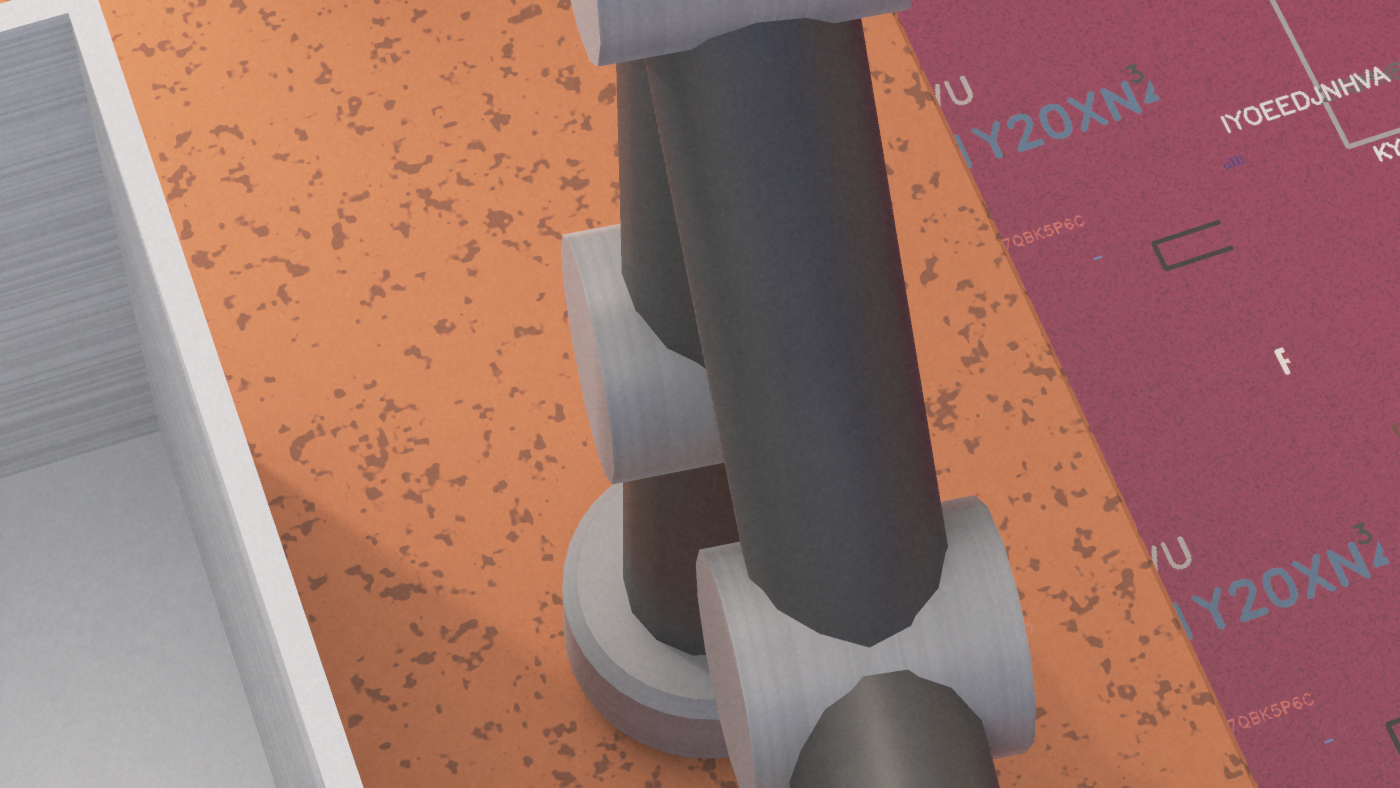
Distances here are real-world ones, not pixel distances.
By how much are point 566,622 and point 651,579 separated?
0.161 feet

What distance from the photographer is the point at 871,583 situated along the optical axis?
0.916 m

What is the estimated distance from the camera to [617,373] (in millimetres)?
957

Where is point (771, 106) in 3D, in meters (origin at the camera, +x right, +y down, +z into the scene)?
(0.015, -0.059, 0.847)

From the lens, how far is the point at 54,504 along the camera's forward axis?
45.45 inches

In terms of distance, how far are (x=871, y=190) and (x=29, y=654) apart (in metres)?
0.361

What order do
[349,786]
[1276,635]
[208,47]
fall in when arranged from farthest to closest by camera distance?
[1276,635] → [208,47] → [349,786]

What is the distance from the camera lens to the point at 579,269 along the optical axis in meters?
0.964

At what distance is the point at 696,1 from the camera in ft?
2.707

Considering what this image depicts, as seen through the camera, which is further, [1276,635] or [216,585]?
[1276,635]

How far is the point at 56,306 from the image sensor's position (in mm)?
1087

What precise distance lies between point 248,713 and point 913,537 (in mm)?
276

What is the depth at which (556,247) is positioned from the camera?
1.199m

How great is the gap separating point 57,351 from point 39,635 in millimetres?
83

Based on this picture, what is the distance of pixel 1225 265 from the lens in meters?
1.917

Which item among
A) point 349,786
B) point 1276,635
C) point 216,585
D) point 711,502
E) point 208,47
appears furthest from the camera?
point 1276,635

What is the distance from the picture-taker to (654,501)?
3.385 feet

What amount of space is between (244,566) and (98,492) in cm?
22.7

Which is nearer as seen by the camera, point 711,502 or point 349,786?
point 349,786

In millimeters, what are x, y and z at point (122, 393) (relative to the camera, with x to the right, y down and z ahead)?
(-159, 0, 1140)

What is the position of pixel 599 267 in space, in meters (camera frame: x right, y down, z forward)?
(-0.023, -0.030, 0.964)
